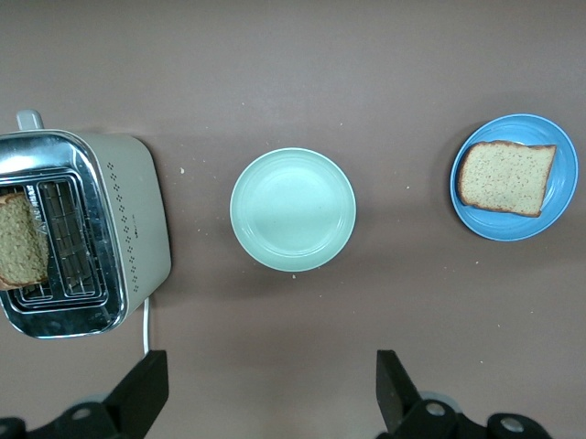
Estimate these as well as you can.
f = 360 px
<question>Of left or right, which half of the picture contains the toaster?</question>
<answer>left</answer>
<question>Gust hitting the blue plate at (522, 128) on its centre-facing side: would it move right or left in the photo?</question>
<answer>right</answer>
